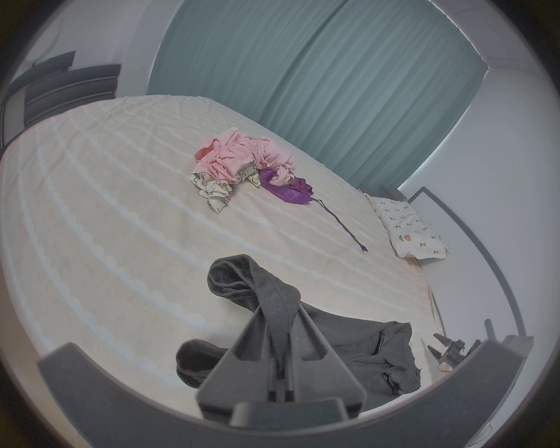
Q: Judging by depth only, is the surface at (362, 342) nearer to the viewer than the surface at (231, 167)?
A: yep
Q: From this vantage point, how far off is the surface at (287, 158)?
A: 16.5 inches
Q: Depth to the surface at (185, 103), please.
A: 25.3 inches
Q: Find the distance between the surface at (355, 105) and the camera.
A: 42.4 inches
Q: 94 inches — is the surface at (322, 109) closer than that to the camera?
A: yep
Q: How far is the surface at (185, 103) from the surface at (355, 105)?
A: 53.8 inches
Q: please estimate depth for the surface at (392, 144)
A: 47.2 inches
